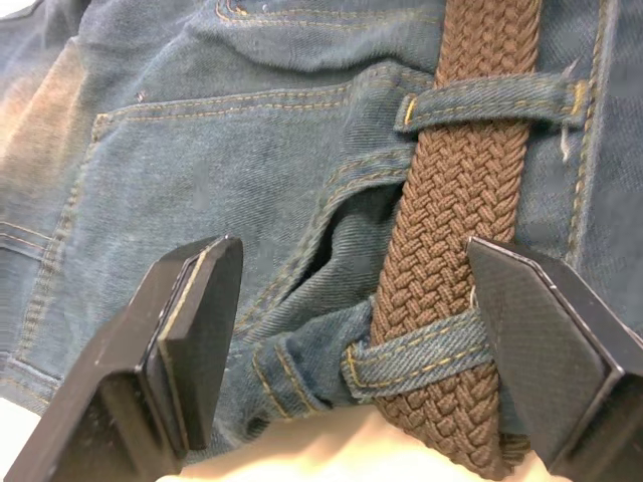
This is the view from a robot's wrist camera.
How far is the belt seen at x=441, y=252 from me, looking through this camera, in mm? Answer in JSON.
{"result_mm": 104}
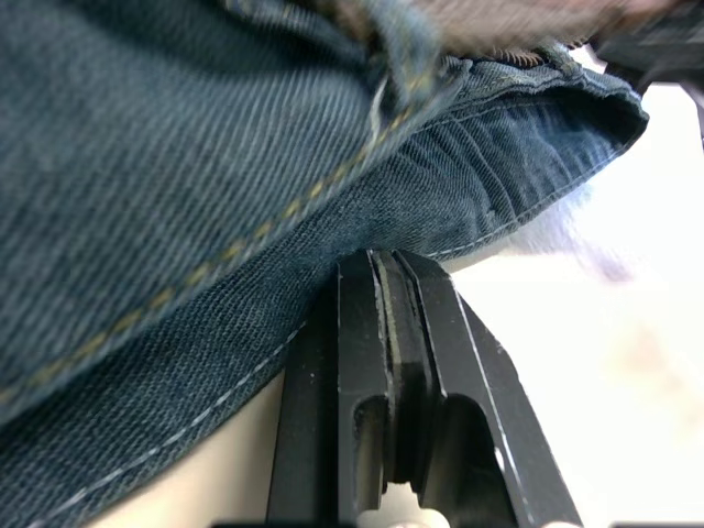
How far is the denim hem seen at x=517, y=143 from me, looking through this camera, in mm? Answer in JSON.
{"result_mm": 138}
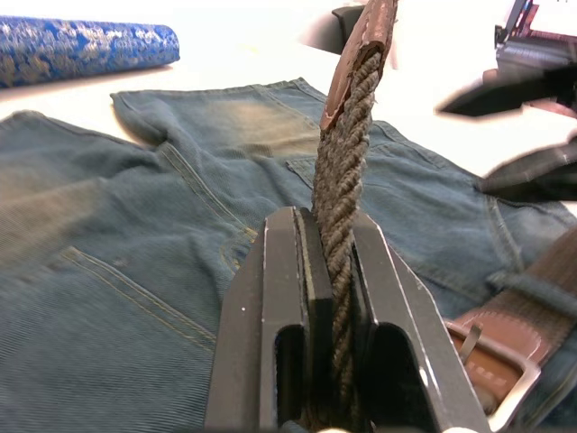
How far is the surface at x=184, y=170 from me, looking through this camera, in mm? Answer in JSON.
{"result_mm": 299}
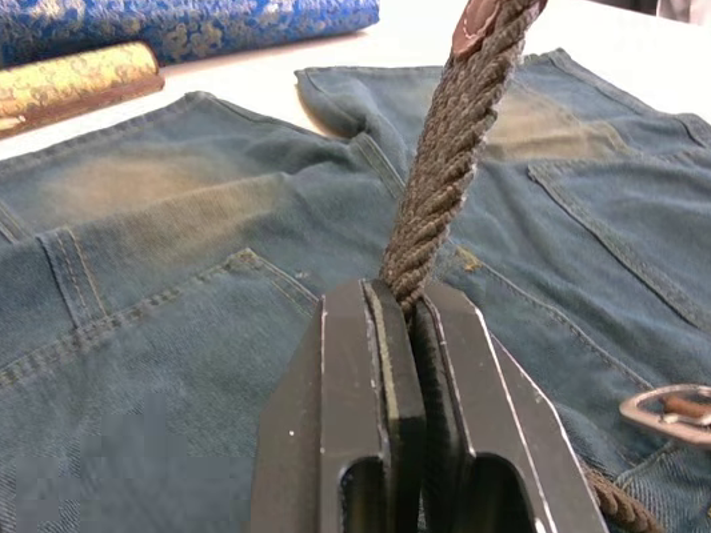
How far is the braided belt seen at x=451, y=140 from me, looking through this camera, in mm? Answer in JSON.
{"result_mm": 86}
